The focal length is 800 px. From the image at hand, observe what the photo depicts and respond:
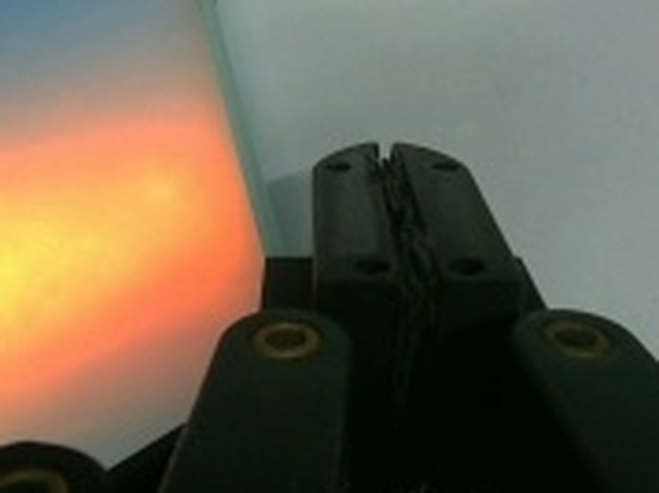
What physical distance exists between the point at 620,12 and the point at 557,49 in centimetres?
1.3

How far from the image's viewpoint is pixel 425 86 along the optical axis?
12.2cm

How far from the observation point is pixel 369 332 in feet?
0.241

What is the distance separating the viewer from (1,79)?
11.7 centimetres

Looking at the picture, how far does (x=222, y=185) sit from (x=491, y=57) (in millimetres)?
47

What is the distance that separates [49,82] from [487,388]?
0.261ft

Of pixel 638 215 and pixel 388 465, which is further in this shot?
pixel 638 215

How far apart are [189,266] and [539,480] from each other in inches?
2.35

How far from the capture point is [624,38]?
0.126 meters

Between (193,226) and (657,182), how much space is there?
6.8 cm

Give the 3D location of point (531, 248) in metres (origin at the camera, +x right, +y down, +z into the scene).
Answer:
(0.028, 0.000, 0.114)

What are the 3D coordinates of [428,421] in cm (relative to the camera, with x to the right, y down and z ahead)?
(0.9, 1.6, 7.6)

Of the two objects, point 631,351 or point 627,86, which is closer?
point 631,351

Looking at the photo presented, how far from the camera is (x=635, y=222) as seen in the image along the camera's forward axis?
11.6cm

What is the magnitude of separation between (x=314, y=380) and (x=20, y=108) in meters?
0.077

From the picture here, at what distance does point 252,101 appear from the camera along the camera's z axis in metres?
0.119

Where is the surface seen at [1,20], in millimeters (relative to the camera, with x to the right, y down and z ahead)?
(-51, -35, 120)

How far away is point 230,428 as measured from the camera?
0.056m

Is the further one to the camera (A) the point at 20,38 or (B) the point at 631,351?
(A) the point at 20,38

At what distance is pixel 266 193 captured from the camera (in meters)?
0.114

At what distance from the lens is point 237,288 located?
109 millimetres
